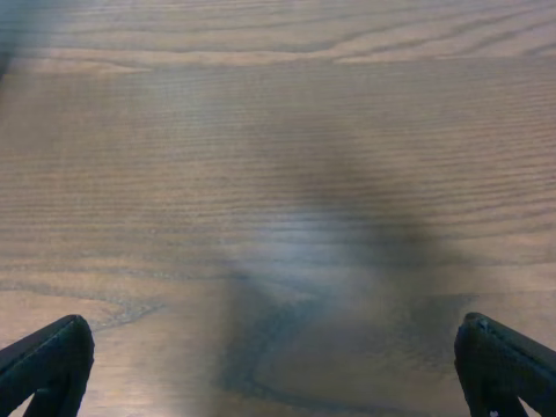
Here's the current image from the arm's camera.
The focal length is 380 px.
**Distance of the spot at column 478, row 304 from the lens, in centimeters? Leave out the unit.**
19.1

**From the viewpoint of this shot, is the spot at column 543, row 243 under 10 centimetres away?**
no

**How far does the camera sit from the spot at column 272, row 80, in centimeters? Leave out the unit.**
27.4

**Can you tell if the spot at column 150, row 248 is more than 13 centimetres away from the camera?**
yes

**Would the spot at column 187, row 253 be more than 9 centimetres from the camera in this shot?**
yes

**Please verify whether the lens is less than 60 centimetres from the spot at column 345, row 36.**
yes

